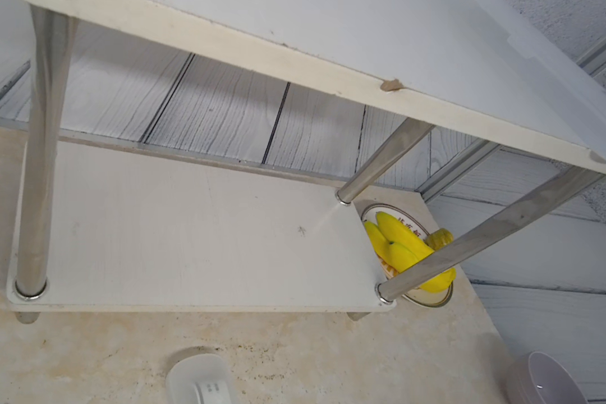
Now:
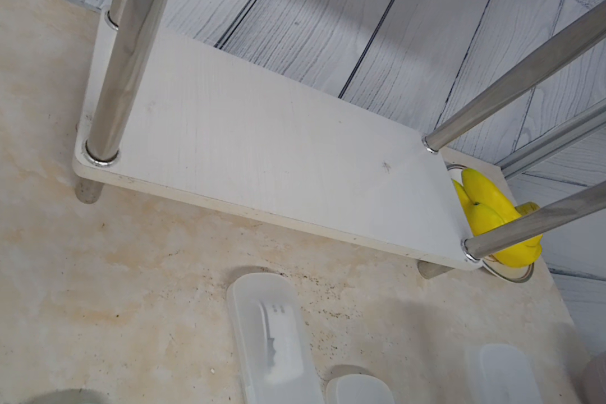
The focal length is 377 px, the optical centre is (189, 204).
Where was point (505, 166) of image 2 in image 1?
[424, 191]
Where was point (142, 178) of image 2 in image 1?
[71, 302]
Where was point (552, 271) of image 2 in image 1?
[475, 282]
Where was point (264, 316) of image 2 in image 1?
[199, 398]
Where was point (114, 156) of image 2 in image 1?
[43, 287]
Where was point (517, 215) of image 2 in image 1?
[426, 250]
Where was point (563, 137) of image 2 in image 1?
[464, 163]
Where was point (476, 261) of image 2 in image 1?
[390, 303]
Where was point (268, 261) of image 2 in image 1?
[203, 339]
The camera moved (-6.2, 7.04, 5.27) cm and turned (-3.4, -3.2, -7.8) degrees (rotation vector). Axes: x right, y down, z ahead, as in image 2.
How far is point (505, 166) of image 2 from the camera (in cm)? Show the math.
Match in image 1: (424, 191)
Lens distortion: small
Corrected for the turn = (424, 191) rotated by (3.4, 3.2, 7.8) degrees = (456, 202)
Disparity in x = 456 - 505 = -49 px
Pixels from centre = 456 - 189 = 267 px
Depth = (focal length × move right - pixels from centre × move ahead) / disparity = (377 × (-6.2) - 267 × 5.27) / (-49) = (-2337.4 - 1407.09) / (-49) = -3744.49 / (-49) = 76.4 cm
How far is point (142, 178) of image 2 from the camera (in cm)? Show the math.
Match in image 1: (71, 302)
Lens distortion: small, but non-square pixels can throw off triangulation
Depth ≈ 31.2 cm
